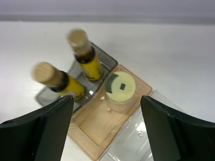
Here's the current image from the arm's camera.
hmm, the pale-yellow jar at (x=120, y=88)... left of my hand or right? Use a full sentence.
Compared with the jaws, the pale-yellow jar at (x=120, y=88) is off to the right.
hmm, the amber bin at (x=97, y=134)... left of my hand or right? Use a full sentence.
Compared with the jaws, the amber bin at (x=97, y=134) is off to the left.
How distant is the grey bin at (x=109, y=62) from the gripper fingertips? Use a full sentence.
The grey bin at (x=109, y=62) lies roughly 13.2 cm from the fingertips.
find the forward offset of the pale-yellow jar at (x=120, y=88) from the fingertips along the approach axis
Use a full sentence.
Projected onto the approach axis, the distance from the fingertips to the pale-yellow jar at (x=120, y=88) comes to 3.8 cm.
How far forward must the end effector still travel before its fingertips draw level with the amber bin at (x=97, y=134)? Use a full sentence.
The forward offset of the amber bin at (x=97, y=134) from the gripper's fingertips along the approach axis is 1.5 cm.
